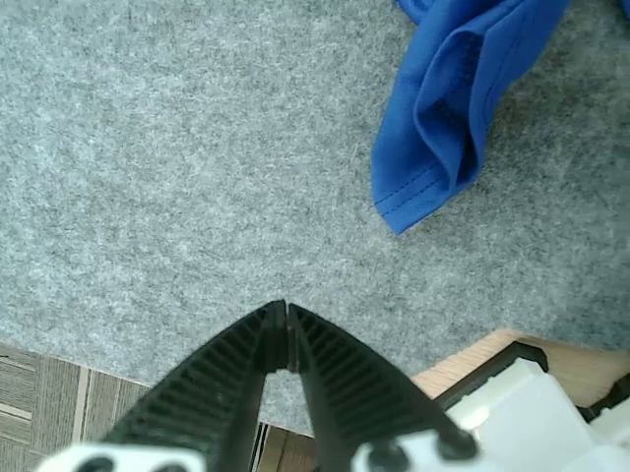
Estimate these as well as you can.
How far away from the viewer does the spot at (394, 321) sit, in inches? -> 8.4 inches.
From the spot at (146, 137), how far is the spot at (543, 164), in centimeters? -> 17.2 centimeters.
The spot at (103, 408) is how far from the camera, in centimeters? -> 106.1 centimeters.
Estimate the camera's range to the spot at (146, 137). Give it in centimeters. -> 20.1 centimeters.
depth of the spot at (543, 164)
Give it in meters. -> 0.183 meters.
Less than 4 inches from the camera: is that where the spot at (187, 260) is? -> No.
